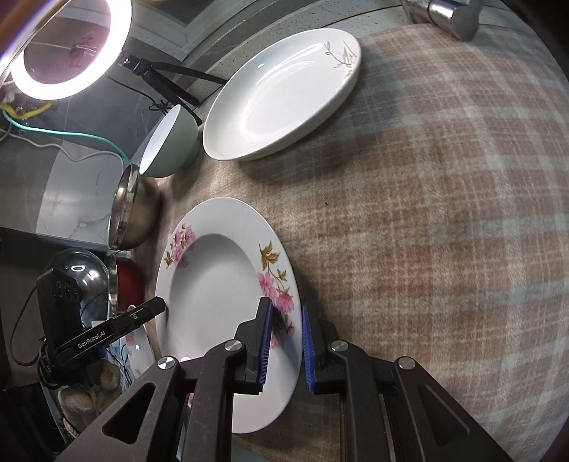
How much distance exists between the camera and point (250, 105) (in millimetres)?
211

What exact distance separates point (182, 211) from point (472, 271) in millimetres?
293

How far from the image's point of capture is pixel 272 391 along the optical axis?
113mm

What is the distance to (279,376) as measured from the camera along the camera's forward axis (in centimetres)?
11.3

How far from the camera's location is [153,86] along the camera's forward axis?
24.8 cm

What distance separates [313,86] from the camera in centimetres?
16.3

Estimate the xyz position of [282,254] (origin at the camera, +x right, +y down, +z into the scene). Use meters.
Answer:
(-0.002, 0.004, 0.123)

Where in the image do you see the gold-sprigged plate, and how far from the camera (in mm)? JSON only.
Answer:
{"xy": [284, 96], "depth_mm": 183}

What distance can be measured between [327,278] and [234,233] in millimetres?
74

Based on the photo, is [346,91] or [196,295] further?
[196,295]

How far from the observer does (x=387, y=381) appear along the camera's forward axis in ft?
0.203

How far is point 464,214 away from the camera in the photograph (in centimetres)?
9.0

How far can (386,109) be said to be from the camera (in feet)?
0.398

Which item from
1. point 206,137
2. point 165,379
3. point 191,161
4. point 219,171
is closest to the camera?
point 165,379

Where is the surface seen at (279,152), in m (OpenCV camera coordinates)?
(-0.005, -0.079, 0.172)

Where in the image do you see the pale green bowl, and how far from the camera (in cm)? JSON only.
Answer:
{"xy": [166, 146], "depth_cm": 21.1}

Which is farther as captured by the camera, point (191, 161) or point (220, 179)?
point (191, 161)

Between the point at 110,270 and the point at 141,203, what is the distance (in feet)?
0.643

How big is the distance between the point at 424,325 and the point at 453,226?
5.7 cm
